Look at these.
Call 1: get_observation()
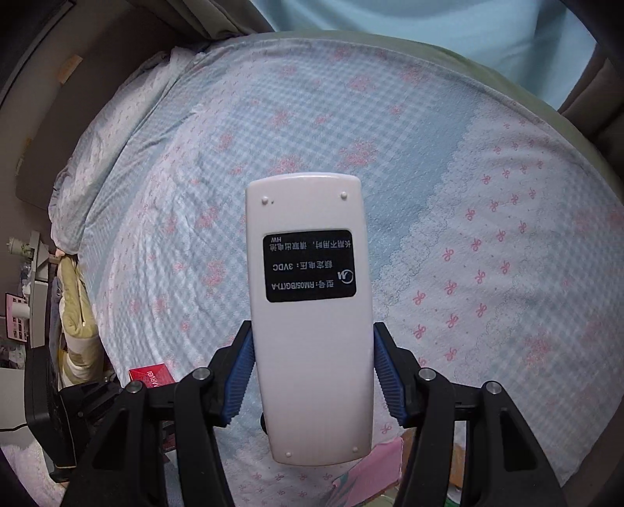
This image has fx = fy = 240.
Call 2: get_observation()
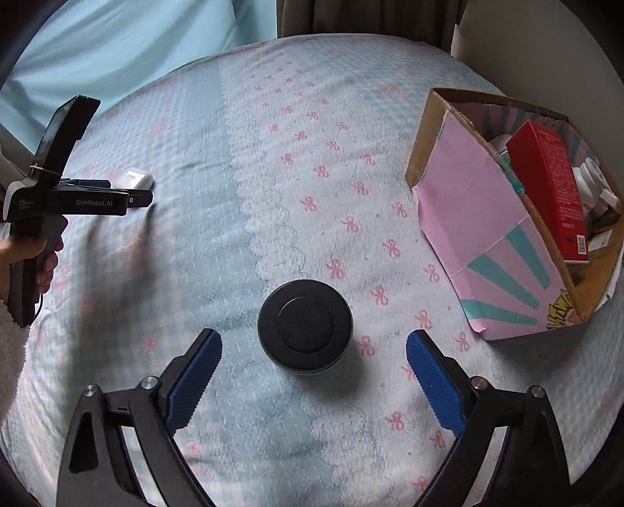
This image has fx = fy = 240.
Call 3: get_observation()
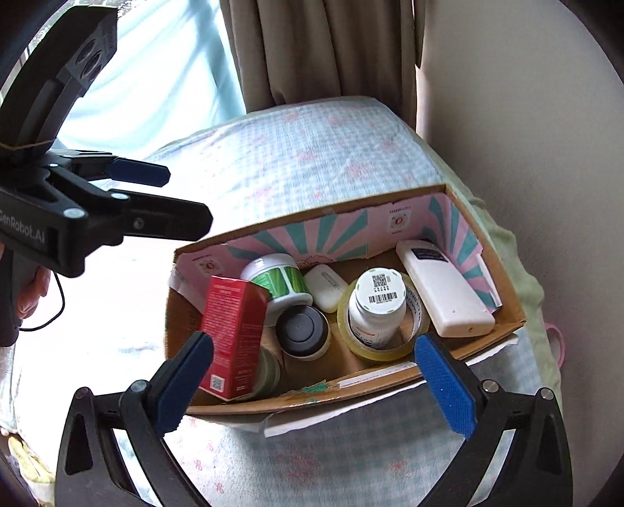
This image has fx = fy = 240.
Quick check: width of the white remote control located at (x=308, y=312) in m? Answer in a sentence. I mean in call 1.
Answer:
In reality, the white remote control located at (x=308, y=312) is 0.052 m wide.
